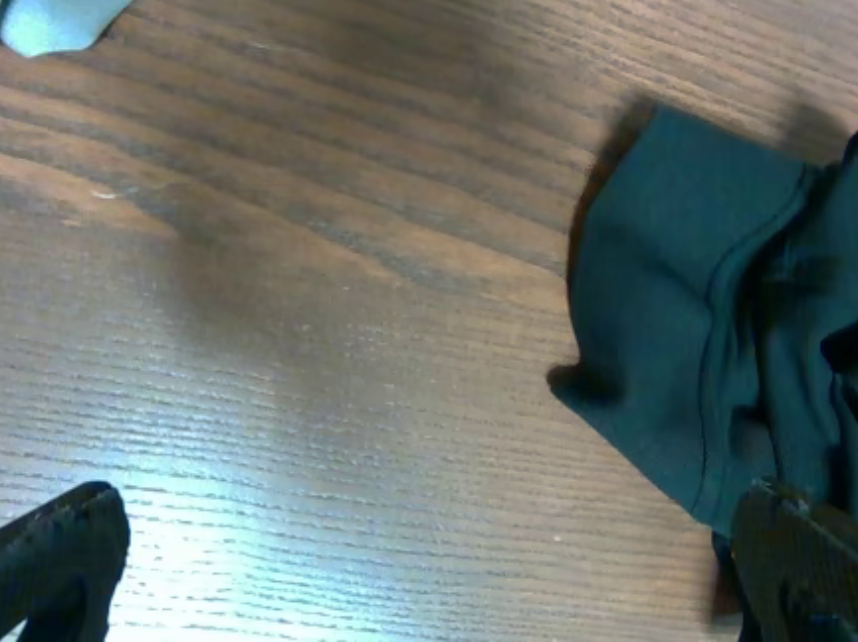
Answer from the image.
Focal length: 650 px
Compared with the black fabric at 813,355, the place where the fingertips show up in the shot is lower.
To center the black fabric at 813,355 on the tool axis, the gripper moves 146 mm to the right and 60 mm down.
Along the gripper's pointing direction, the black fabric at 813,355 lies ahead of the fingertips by 138 mm.
